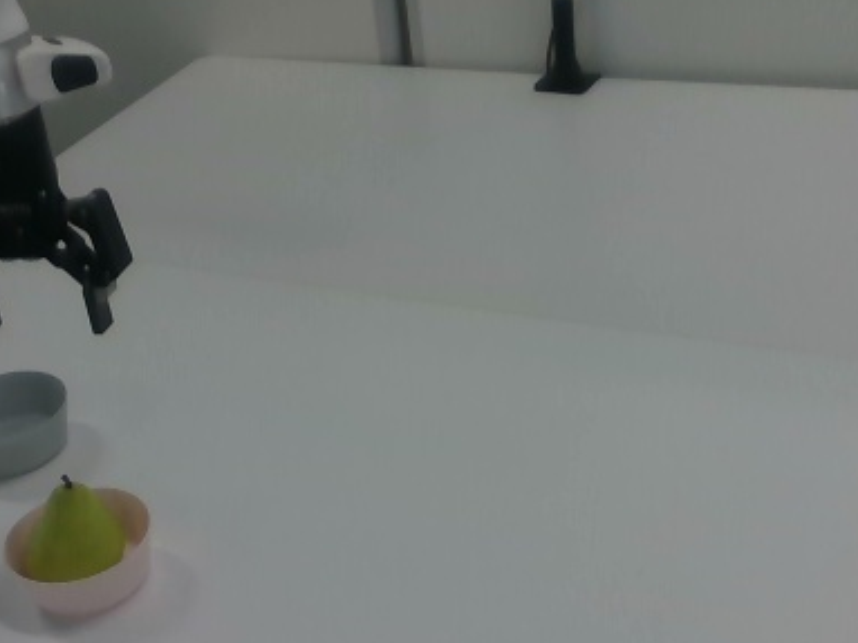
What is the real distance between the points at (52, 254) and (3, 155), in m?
0.079
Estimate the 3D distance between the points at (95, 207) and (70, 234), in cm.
4.7
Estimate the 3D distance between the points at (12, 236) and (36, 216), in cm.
2.8
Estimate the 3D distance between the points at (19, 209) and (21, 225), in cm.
1.2
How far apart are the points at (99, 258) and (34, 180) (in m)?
0.069
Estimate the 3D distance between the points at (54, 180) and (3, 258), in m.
0.072
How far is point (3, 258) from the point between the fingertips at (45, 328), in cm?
6.4
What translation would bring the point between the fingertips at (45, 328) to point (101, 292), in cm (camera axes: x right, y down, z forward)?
4.9, -2.5, -3.6
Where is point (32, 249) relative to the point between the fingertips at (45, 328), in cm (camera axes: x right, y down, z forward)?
0.1, -5.4, -4.6
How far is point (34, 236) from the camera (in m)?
0.946
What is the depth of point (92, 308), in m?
0.973
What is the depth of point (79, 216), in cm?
93.6
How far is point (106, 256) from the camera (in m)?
0.947
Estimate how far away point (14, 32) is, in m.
0.887
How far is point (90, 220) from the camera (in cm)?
93.5
